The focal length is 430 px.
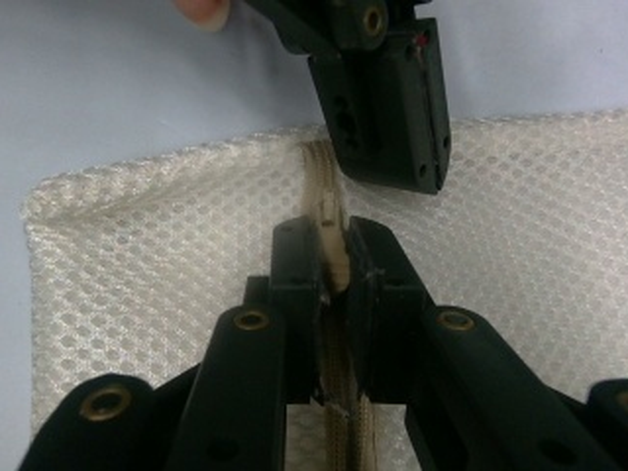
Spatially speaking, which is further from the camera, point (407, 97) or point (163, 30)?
point (163, 30)

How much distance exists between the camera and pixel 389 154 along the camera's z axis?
0.10m

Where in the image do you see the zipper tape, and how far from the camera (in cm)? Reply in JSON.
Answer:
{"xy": [318, 167], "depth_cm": 10.9}

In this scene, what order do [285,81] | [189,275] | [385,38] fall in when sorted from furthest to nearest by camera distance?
[285,81] > [189,275] > [385,38]

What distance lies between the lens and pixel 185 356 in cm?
10.5

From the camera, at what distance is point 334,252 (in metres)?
0.09

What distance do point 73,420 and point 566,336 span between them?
0.379ft

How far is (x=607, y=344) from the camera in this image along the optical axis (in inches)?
4.57

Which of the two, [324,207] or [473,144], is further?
[473,144]

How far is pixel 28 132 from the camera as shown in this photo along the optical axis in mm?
120

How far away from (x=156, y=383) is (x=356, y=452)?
4.9cm

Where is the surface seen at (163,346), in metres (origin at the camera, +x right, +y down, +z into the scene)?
(-0.038, 0.028, 0.104)

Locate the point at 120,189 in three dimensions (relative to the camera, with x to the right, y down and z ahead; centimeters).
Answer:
(-5.2, -1.2, 11.1)

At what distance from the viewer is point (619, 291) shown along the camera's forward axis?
12.0 centimetres

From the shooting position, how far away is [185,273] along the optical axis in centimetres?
11.0

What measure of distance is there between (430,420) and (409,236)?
6.0 centimetres

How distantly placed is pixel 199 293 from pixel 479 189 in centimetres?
8.3

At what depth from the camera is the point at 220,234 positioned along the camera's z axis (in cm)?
11.3
